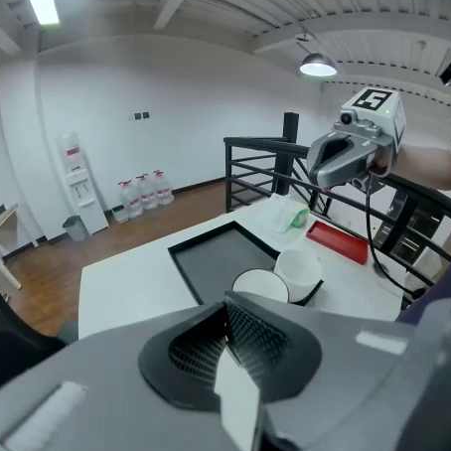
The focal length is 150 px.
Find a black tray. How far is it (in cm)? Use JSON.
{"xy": [210, 261], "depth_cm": 37.3}
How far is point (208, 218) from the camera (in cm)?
206.4
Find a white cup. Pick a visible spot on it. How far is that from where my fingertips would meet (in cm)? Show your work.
Where the fingertips would meet: at (229, 290), depth ~ 11.0 cm
White cup: at (262, 282), depth ~ 20.5 cm
Ahead = object depth - fingertip depth = 20.5 - 11.0 = 9.5 cm
Right of the fingertips ~ 5.6 cm
Down from the fingertips ~ 3.6 cm
Total distance = sqrt(ahead**2 + right**2 + down**2) = sqrt(9.5**2 + 5.6**2 + 3.6**2) = 11.6 cm
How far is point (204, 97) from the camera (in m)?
2.066
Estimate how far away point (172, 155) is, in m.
2.288
